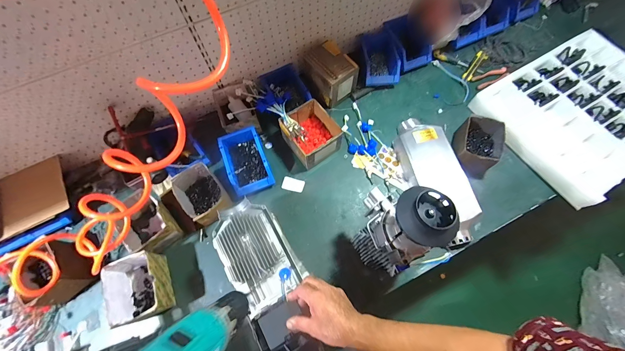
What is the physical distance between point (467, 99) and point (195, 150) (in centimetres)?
89.1

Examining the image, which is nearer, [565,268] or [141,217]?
[141,217]

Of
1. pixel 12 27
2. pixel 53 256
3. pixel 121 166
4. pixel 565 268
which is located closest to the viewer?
pixel 121 166

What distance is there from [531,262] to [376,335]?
4.434 ft

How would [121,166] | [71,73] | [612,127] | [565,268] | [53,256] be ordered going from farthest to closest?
[565,268] → [612,127] → [53,256] → [71,73] → [121,166]

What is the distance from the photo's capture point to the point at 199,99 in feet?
2.751

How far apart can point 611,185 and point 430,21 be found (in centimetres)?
71.8

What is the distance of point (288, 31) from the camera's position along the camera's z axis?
78.1 centimetres

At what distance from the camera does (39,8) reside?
0.489 metres

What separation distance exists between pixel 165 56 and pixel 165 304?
2.014ft

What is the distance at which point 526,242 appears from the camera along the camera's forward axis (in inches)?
53.33

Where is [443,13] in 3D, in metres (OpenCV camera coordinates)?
(0.429, -0.529, 0.870)

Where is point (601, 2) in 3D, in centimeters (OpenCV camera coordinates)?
(114.6, -68.5, 105.6)

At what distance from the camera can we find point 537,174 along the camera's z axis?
0.805 metres

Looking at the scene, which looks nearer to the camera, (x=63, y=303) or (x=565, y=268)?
(x=63, y=303)

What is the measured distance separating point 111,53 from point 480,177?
1.027 meters

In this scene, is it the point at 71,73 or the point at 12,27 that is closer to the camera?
the point at 12,27

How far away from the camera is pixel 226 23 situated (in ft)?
2.189

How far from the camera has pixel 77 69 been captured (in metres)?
0.603

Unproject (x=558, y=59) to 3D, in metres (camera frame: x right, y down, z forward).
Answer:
(0.810, -0.383, 0.877)

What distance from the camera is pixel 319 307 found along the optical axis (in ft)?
1.506

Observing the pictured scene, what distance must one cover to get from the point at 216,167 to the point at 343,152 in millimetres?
400

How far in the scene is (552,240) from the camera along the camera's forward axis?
1371 mm
